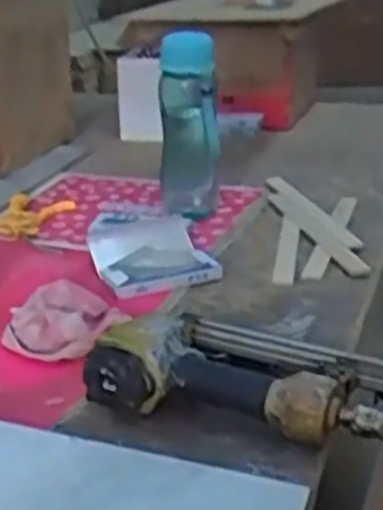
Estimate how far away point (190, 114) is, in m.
1.062
